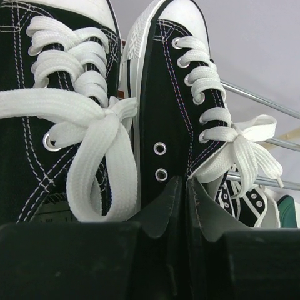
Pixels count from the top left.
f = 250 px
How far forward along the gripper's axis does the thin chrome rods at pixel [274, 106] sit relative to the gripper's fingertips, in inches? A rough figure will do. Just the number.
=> 8
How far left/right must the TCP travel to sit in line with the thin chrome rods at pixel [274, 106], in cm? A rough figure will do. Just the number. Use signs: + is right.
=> 13
